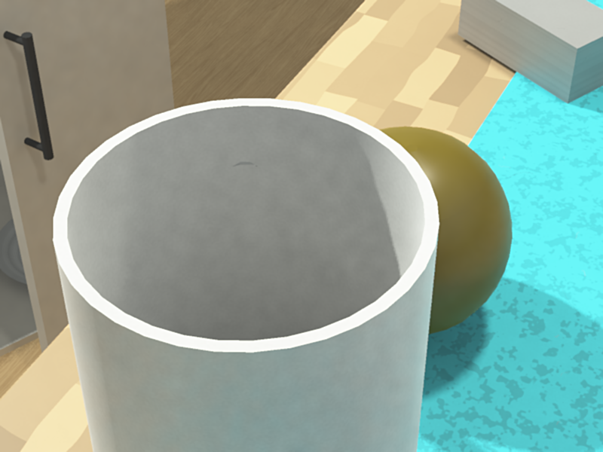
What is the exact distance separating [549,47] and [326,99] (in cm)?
9.3

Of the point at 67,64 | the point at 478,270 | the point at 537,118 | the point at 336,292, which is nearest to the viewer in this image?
the point at 336,292

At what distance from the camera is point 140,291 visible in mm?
320

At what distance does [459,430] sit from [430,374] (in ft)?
0.078

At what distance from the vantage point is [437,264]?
1.147 ft

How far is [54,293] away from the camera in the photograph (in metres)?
1.455

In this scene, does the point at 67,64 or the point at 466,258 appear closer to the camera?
the point at 466,258

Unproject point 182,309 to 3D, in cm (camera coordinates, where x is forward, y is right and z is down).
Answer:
(33.7, -3.3, 2.4)

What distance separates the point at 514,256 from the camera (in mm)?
421

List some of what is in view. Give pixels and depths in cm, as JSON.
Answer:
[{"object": "mug", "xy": [249, 267], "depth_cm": 33.4}]

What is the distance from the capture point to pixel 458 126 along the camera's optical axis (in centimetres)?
48.2

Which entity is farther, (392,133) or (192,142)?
(392,133)

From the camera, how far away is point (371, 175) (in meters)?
0.296

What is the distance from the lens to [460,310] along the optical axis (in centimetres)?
36.3

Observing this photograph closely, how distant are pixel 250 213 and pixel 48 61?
1014 millimetres

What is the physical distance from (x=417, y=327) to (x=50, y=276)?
1.215m

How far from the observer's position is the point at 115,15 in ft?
4.454

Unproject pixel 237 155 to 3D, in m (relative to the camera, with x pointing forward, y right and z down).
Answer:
(0.308, -0.016, -0.018)
